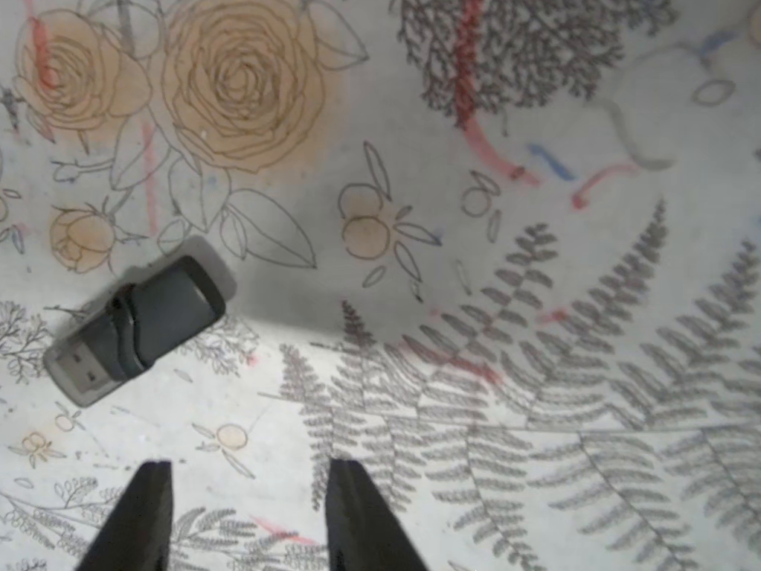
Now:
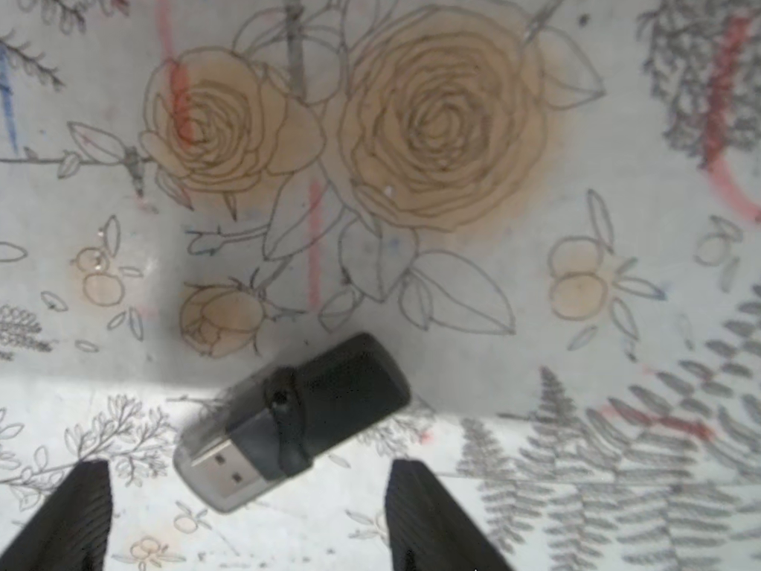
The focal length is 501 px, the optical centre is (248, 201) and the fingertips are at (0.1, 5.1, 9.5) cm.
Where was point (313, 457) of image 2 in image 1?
[151, 363]
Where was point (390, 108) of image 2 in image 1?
[199, 64]
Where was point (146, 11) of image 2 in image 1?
out of view
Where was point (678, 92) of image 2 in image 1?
[429, 59]
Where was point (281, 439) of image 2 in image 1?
[120, 342]
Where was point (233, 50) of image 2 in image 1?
[78, 12]
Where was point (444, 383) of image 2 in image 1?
[262, 310]
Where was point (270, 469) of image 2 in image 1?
[115, 370]
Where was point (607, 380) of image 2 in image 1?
[399, 317]
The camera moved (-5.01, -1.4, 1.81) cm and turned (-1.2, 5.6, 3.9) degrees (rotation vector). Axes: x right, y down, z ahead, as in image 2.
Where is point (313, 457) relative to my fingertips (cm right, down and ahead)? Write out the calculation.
Match in image 1: (151, 363)
Lens distortion: small
Without the rotation = (151, 363) rotated by (1.2, -5.6, -3.9) degrees = (111, 363)
Shift in x = 111 − 313 = -202 px
Pixels from centre = 111 − 248 = -137 px
Depth = (focal length × move right − pixels from centre × move ahead) ÷ shift = (501 × (-5.01) − (-137) × 1.81) ÷ (-202) = (-2510.01 − (-247.97)) ÷ (-202) = -2262.04 ÷ (-202) = 11.2 cm
Right of the camera ≈ 1.5 cm
Down from the camera ≈ 5.3 cm
From the fingertips = (right, down, depth) − fingertips = (1.5, 5.3, 11.2) − (0.1, 5.1, 9.5) = (1.4, 0.2, 1.7) cm
Between the fingers? maybe
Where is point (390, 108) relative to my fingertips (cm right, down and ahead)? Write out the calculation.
Match in image 1: (199, 64)
Lens distortion: small
Without the rotation = (199, 64) rotated by (1.2, -5.6, -3.9) degrees = (139, 56)
Shift in x = 139 − 390 = -251 px
Pixels from centre = 139 − 248 = -109 px
Depth = (focal length × move right − pixels from centre × move ahead) ÷ shift = (501 × (-5.01) − (-109) × 1.81) ÷ (-251) = (-2510.01 − (-197.29)) ÷ (-251) = -2312.72 ÷ (-251) = 9.2 cm
Right of the camera = (x − centre x) × depth ÷ focal length = (390 − 248) × 9.2 ÷ 501 = 2.6 cm
Down from the camera = (y − centre y) × depth ÷ focal length = (108 − 201) × 9.2 ÷ 501 = -1.7 cm
From the fingertips = (right, down, depth) − fingertips = (2.6, -1.7, 9.2) − (0.1, 5.1, 9.5) = (2.5, -6.8, -0.3) cm
Between the fingers? no
